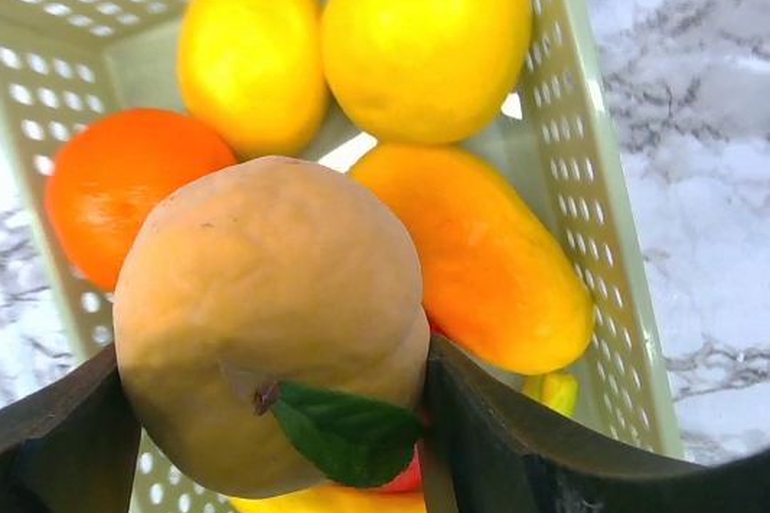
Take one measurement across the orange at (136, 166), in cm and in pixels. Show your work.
True span ≈ 6.7 cm
Opposite edges: (60, 245), (186, 116)
Span in the image = √((186 − 60)² + (245 − 116)²) = 180 px
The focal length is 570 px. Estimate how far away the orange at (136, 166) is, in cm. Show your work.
Distance = focal length × true span / span in the image = 570 × 6.7 / 180 = 21.2 cm
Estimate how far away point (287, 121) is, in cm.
22.8
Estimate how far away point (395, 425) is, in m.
0.104
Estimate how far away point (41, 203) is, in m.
0.224
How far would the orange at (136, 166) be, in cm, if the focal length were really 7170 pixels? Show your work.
Distance = focal length × true span / span in the image = 7170 × 6.7 / 180 = 266.9 cm
